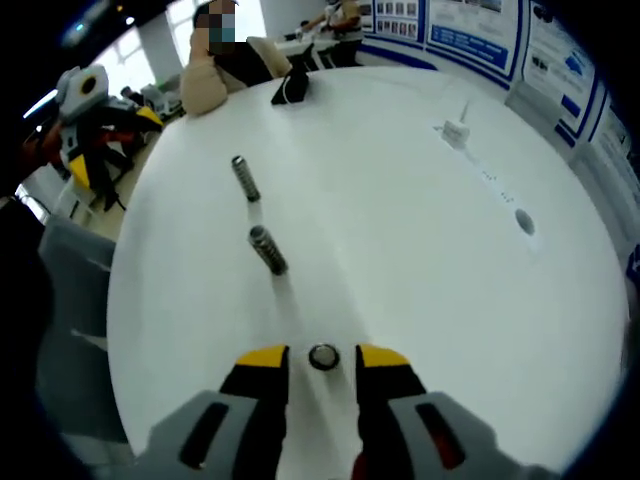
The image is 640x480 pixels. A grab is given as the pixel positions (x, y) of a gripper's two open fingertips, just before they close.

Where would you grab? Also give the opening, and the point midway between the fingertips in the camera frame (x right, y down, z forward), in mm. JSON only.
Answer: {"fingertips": [[317, 328], [335, 383]], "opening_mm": 38, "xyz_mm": [2, 68, 119]}

